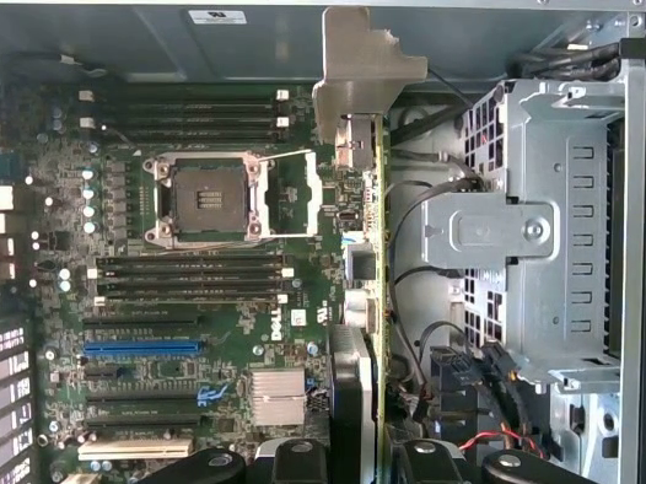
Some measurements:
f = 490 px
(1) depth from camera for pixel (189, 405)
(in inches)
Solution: It's roughly 15.2 in from the lens.
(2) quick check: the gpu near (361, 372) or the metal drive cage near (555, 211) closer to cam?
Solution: The gpu, by the look of it.
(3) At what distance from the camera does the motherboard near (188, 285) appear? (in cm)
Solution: About 38.3 cm from the camera.
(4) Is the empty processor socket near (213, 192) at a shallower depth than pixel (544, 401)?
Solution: no
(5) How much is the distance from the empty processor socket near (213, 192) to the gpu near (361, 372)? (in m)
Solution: Best guess: 0.281 m.
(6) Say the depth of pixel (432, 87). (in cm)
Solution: Depth: 39.3 cm.
